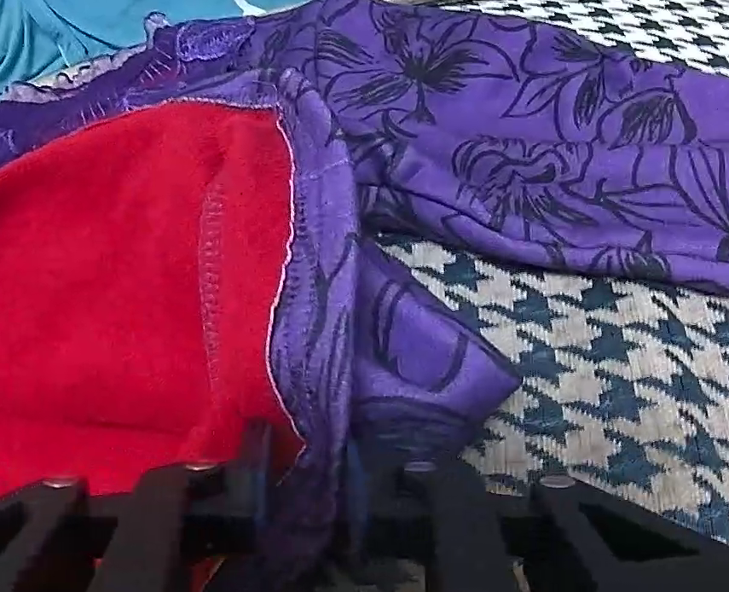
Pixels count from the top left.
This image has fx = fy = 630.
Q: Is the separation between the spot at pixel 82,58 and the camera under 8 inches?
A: No.
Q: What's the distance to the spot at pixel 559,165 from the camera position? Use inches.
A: 9.3 inches.
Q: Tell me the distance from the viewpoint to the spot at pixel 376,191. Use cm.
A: 24.3 centimeters.
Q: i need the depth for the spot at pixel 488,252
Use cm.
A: 22.9 centimeters.
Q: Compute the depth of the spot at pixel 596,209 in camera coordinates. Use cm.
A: 22.0 centimeters.
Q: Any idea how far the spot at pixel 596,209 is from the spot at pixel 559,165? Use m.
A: 0.026 meters.
